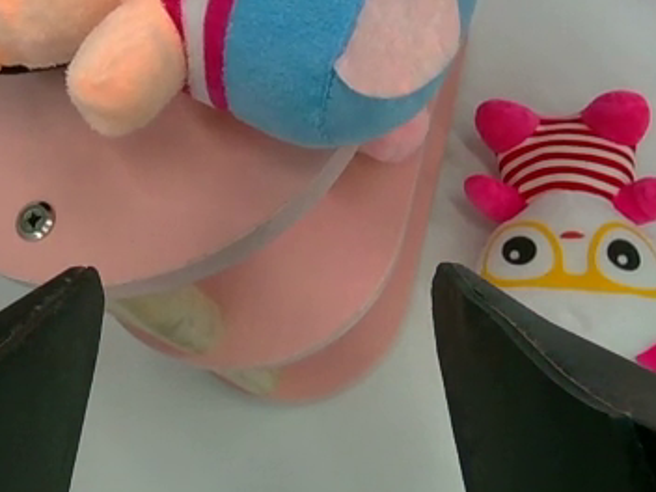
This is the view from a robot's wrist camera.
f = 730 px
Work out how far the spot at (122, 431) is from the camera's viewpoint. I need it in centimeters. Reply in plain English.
That's 55.0 cm.
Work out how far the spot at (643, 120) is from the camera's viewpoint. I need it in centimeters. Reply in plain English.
That's 50.0 cm.
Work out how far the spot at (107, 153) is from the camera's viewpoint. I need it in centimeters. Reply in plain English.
That's 21.3 cm.
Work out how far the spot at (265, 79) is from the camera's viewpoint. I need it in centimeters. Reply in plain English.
That's 16.0 cm.
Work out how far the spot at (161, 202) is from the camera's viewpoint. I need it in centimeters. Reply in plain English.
That's 20.6 cm.
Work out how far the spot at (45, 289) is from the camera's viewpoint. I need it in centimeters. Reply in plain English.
That's 12.3 cm.
